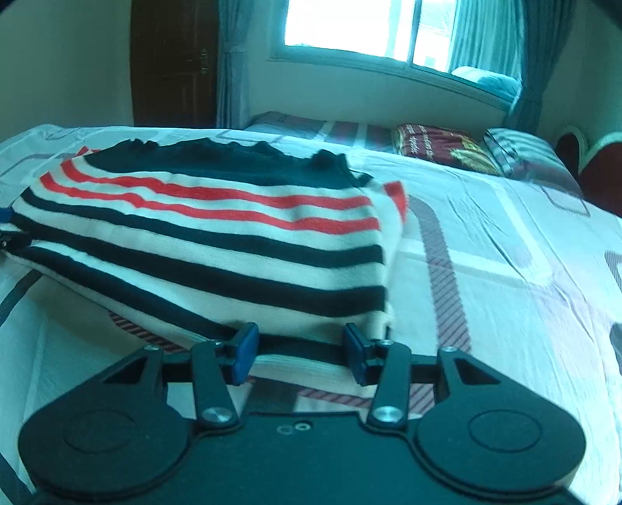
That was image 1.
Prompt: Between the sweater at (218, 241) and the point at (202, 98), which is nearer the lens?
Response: the sweater at (218, 241)

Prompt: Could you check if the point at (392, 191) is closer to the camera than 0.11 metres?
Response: no

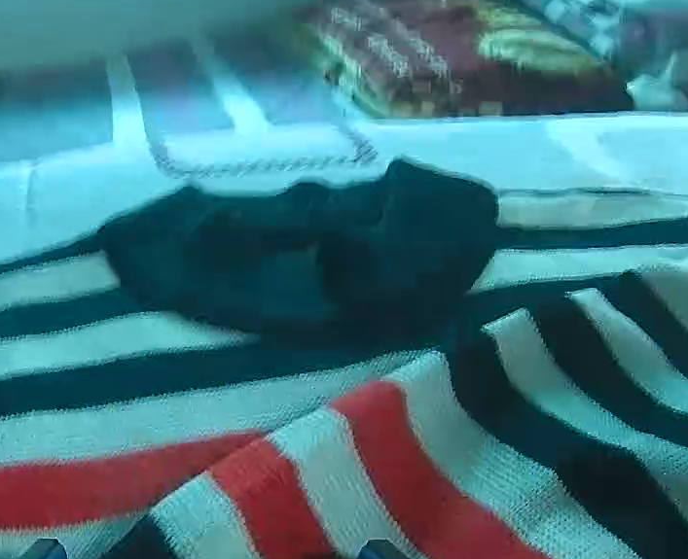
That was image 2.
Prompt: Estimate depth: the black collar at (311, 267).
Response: 0.25 metres

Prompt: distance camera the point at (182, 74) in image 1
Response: 1.53 metres

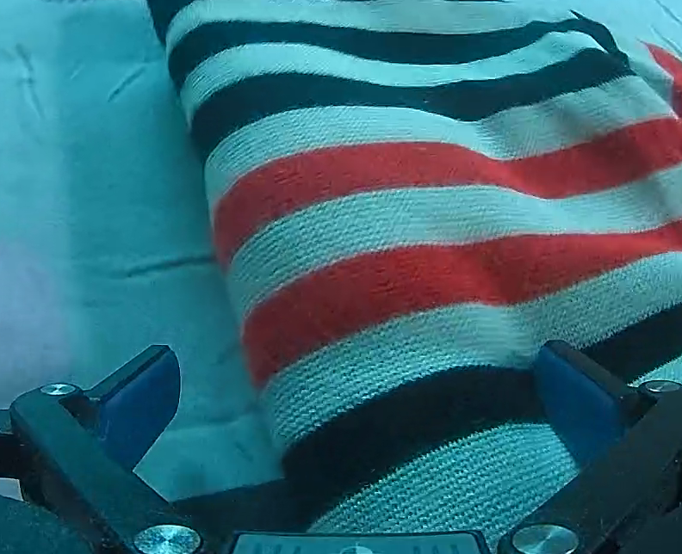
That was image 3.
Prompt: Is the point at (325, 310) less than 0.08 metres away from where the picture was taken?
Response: no

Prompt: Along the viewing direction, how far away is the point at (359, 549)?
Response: 0.07 metres

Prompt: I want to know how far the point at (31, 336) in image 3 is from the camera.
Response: 0.18 metres

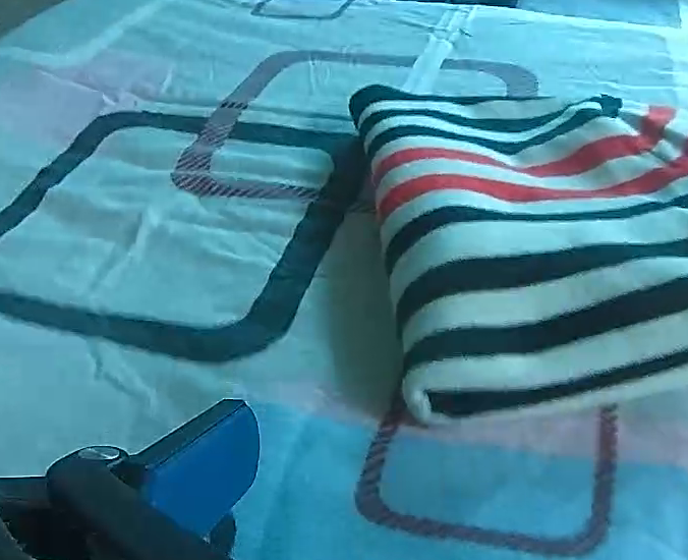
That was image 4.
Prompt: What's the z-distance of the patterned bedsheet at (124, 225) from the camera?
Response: 0.53 metres

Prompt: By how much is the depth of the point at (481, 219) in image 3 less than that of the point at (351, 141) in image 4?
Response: 0.45 metres

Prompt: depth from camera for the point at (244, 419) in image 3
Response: 0.17 metres

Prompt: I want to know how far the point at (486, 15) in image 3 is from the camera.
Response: 0.24 metres

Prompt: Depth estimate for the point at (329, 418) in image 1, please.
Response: 0.06 metres

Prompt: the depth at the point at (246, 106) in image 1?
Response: 1.58 metres

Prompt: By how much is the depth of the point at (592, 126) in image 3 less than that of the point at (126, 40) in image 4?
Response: 0.55 metres

